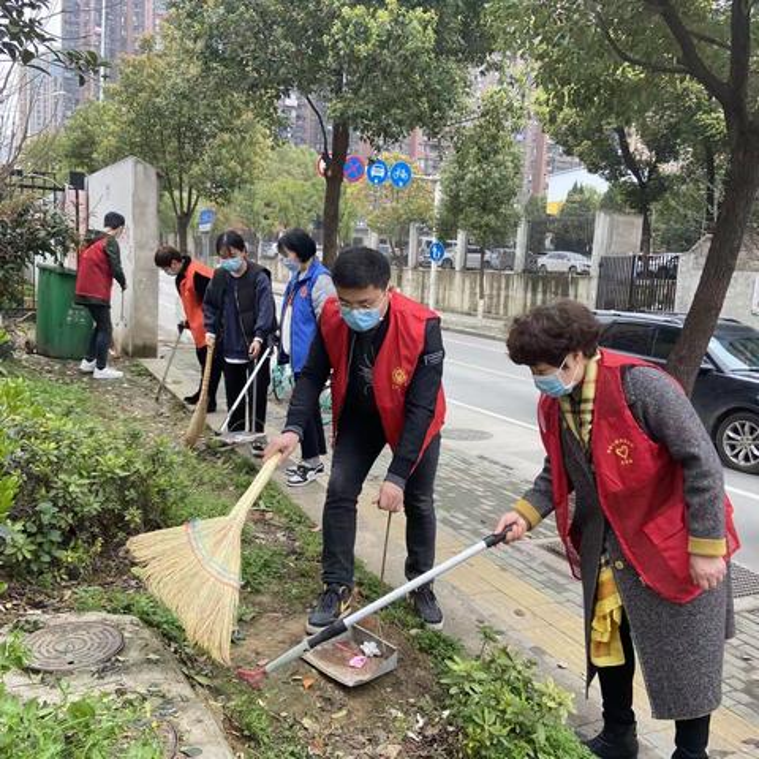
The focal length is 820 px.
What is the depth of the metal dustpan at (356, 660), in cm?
313.7
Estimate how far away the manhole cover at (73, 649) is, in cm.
280.7
